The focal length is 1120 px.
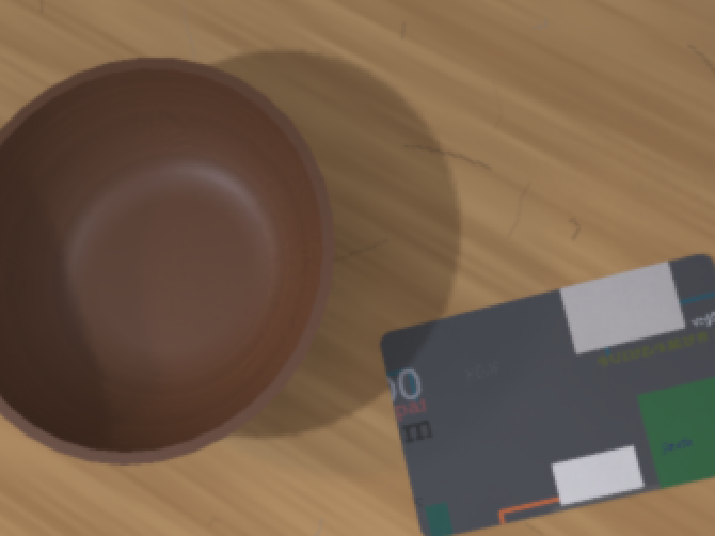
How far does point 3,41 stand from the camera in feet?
1.094

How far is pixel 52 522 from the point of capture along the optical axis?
11.86 inches

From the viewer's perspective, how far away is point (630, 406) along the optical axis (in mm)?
272

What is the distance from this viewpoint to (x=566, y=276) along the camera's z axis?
283mm

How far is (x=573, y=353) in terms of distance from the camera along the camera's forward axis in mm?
278

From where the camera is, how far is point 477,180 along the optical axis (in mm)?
293

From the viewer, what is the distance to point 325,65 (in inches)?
12.16

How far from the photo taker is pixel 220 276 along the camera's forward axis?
30.0 cm

